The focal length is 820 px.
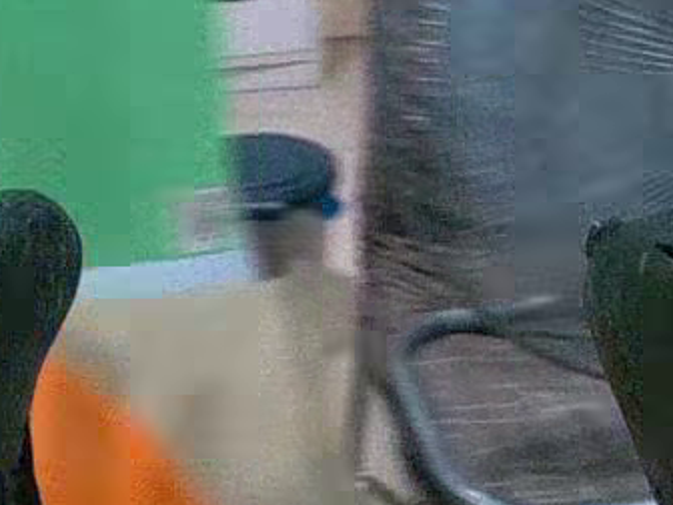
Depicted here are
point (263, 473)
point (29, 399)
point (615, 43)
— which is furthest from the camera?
point (615, 43)

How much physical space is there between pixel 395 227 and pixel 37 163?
0.390 m

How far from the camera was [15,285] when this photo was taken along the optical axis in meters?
0.081

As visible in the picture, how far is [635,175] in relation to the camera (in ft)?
1.572

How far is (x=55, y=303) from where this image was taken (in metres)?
0.093

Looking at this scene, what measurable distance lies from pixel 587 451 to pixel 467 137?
0.232 meters

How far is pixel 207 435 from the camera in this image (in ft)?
0.869

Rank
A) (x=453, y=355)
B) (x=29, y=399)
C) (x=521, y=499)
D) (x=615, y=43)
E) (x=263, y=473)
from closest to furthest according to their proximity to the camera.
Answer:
(x=29, y=399) → (x=263, y=473) → (x=615, y=43) → (x=521, y=499) → (x=453, y=355)

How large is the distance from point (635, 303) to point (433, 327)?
58.5 cm

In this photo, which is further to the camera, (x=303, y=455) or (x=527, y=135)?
(x=527, y=135)

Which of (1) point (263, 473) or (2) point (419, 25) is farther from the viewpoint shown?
(2) point (419, 25)

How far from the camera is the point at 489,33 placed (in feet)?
1.509

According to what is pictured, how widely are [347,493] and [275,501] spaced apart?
22 millimetres

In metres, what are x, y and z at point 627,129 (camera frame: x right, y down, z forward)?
(0.161, -0.069, 0.465)

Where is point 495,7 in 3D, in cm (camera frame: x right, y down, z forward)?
(8.8, -13.8, 45.4)

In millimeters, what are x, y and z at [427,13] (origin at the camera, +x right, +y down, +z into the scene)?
(52, -140, 469)

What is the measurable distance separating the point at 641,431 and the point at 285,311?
0.749 ft

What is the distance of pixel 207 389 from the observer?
282 millimetres

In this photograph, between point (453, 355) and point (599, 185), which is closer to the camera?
point (599, 185)

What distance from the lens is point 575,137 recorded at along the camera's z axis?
0.476m

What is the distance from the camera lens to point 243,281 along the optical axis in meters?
0.329

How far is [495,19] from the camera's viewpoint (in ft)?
1.496

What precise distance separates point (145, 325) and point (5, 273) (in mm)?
237
